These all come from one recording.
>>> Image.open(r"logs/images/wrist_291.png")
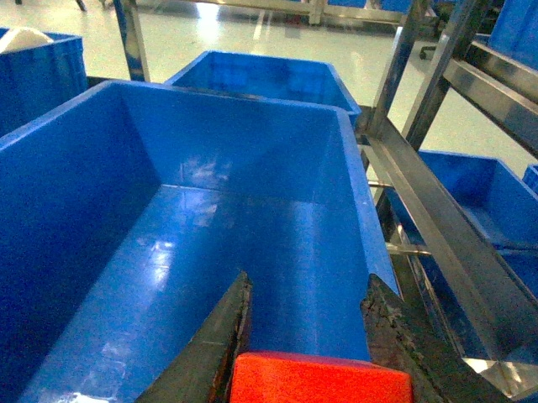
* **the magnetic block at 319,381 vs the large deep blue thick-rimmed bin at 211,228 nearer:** the magnetic block
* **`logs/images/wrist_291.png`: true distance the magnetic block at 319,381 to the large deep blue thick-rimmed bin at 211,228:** 18.0 in
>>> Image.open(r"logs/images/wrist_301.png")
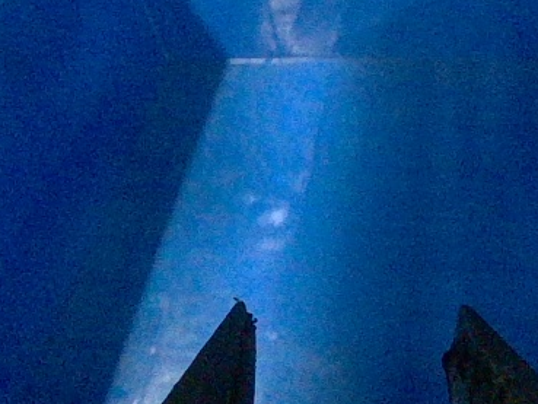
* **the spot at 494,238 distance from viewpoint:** 12.1 in
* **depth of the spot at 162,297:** 12.6 in
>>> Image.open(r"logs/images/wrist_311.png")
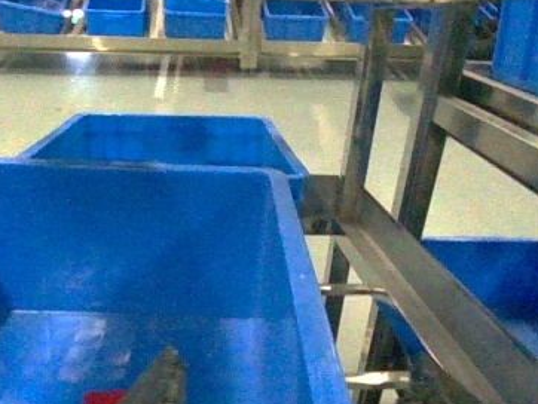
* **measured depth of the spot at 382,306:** 33.0 in
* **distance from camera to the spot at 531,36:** 37.7 in
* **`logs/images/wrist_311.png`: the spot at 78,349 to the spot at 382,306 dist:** 17.2 in
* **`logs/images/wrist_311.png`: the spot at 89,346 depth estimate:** 22.6 in
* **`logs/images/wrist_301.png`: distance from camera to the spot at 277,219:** 13.3 in
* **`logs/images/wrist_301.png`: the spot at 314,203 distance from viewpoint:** 13.4 in
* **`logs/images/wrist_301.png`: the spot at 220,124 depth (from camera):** 15.3 in
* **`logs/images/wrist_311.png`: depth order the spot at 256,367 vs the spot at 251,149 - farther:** the spot at 251,149
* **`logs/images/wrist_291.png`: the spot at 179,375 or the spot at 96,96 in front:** the spot at 179,375
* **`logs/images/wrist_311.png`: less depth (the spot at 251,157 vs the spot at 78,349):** the spot at 78,349
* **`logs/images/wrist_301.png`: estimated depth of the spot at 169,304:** 12.5 in
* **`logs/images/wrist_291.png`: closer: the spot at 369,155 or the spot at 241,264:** the spot at 241,264
